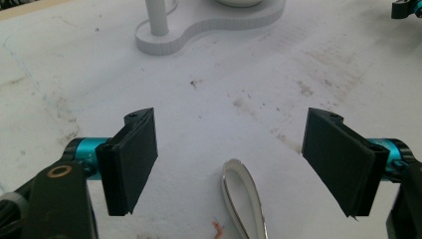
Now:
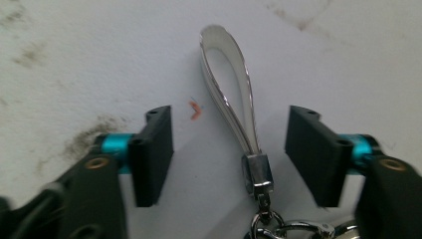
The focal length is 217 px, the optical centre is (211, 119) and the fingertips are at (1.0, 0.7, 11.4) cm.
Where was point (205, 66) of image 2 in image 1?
[223, 187]
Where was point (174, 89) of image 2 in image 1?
[200, 209]
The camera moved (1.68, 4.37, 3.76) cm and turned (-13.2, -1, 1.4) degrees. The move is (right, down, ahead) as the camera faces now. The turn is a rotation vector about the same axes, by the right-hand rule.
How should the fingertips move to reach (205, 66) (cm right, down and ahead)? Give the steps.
Same point in image 1: (223, 187)
Lens distortion: small
Corrected for the turn = (223, 187) rotated by (13.2, 1, -1.4) degrees = (227, 135)
Parallax in y = 135 − 66 = 69 px
Pixels from centre = 135 − 119 = 16 px
Depth = (focal length × move down − pixels from centre × move ahead) ÷ parallax = (217 × 4.37 − 16 × 3.76) ÷ 69 = (948.29 − 60.16) ÷ 69 = 888.13 ÷ 69 = 12.9 cm
Right of the camera = (x − centre x) × depth ÷ focal length = (205 − 211) × 12.9 ÷ 217 = -0.4 cm
Down from the camera = (y − centre y) × depth ÷ focal length = (66 − 119) × 12.9 ÷ 217 = -3.2 cm
From the fingertips = (right, down, depth) − fingertips = (-0.4, -3.2, 12.9) − (1.0, 0.7, 11.4) = (-1.4, -3.9, 1.5) cm
If I closed now, would that point be between the fingertips? no
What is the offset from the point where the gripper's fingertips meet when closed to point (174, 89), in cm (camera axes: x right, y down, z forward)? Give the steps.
Same point in image 1: (200, 209)
Lens distortion: small
Corrected for the turn = (200, 209) rotated by (13.2, 1, -1.4) degrees = (206, 155)
Parallax in y = 155 − 89 = 66 px
Pixels from centre = 155 − 119 = 36 px
Depth = (focal length × move down − pixels from centre × move ahead) ÷ parallax = (217 × 4.37 − 36 × 3.76) ÷ 66 = (948.29 − 135.36) ÷ 66 = 812.93 ÷ 66 = 12.3 cm
Right of the camera = (x − centre x) × depth ÷ focal length = (174 − 211) × 12.3 ÷ 217 = -2.1 cm
Down from the camera = (y − centre y) × depth ÷ focal length = (89 − 119) × 12.3 ÷ 217 = -1.7 cm
From the fingertips = (right, down, depth) − fingertips = (-2.1, -1.7, 12.3) − (1.0, 0.7, 11.4) = (-3.1, -2.4, 0.9) cm
If I closed now, would that point be between the fingertips? no
